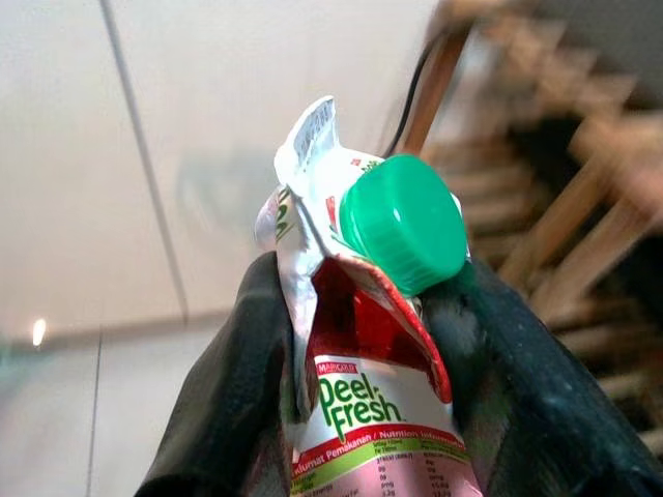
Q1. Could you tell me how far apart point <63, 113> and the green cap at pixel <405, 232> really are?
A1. 449mm

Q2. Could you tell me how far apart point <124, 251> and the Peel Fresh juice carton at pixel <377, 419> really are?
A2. 574mm

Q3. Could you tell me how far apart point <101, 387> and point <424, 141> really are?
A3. 689mm

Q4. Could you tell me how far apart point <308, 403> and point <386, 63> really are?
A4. 421mm

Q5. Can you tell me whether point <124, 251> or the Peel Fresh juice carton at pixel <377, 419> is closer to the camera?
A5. The Peel Fresh juice carton at pixel <377, 419>

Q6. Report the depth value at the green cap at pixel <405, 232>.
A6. 70mm

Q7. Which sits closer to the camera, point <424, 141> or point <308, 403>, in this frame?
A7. Point <308, 403>

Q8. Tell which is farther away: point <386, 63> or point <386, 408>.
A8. Point <386, 63>

